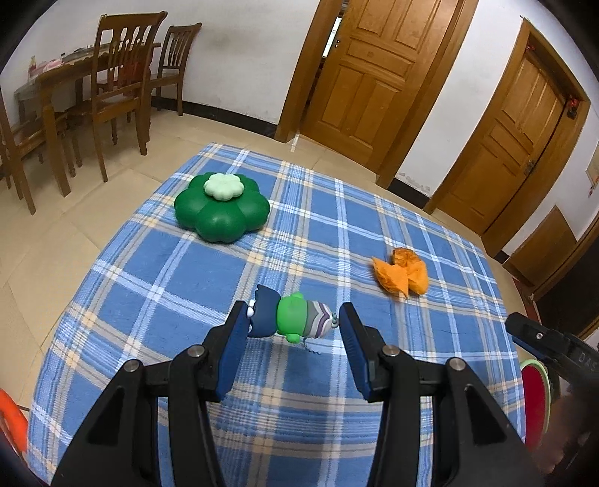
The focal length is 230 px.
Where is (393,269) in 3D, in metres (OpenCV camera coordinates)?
(0.099, 0.022, 0.223)

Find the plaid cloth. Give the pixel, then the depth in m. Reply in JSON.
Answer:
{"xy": [187, 292], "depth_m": 0.164}

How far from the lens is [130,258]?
164 millimetres

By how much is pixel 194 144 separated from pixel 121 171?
568 millimetres

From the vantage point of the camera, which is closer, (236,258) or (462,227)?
(236,258)

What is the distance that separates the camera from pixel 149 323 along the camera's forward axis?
0.138 m

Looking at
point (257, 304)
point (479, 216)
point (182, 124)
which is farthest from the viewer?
point (479, 216)

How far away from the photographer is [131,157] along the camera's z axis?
3.754 feet

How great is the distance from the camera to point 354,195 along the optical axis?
332 mm

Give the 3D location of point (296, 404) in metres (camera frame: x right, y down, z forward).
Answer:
(0.000, 0.108, 0.133)

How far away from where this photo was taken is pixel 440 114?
1.159m

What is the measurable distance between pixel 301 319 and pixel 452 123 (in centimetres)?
175.4

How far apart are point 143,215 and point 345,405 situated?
0.251 metres

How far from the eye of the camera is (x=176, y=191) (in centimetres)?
23.3

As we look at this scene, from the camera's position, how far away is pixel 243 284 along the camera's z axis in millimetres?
185

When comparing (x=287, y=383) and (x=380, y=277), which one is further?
(x=380, y=277)

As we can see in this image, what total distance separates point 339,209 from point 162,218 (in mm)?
214

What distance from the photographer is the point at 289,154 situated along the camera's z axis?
1.608 meters
